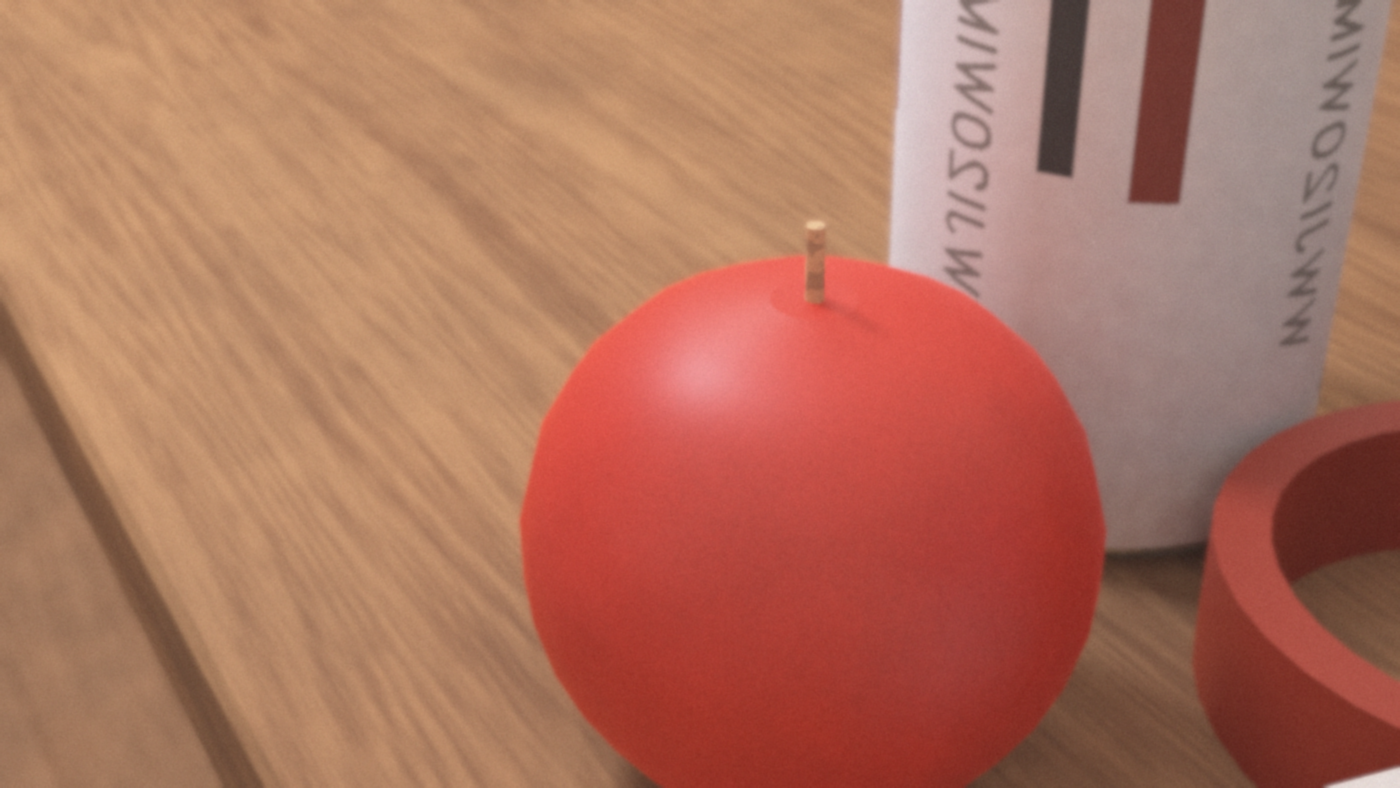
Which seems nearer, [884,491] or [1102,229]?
[884,491]

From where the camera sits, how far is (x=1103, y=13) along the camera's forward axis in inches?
9.99

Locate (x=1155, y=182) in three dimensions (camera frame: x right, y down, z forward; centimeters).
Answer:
(6.5, -3.0, 26.4)

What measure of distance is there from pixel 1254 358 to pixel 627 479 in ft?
0.38

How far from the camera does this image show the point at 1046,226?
273 mm

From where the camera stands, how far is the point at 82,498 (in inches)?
14.27

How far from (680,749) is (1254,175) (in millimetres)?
119

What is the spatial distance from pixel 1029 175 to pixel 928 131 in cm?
2.0

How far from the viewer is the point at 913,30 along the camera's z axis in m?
0.28

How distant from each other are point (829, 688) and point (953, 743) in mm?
20

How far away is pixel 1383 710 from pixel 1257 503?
0.154 feet

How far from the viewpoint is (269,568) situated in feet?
1.00

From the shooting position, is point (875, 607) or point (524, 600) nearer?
point (875, 607)

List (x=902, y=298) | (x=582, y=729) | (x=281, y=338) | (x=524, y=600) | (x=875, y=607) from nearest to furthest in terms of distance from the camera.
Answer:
(x=875, y=607) < (x=902, y=298) < (x=582, y=729) < (x=524, y=600) < (x=281, y=338)

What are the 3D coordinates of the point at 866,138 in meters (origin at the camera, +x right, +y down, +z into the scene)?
(0.041, -0.063, 0.455)

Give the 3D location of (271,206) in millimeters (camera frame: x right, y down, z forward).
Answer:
(-99, -43, 426)

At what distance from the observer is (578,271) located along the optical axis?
39.5cm

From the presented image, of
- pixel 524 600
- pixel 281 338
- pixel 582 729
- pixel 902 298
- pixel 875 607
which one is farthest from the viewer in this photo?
pixel 281 338

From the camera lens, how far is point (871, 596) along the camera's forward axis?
0.21m

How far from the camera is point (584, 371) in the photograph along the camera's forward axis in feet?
0.78

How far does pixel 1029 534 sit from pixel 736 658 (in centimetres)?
3.8

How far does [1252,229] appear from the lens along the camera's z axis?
270mm

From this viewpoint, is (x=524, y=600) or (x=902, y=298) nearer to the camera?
(x=902, y=298)
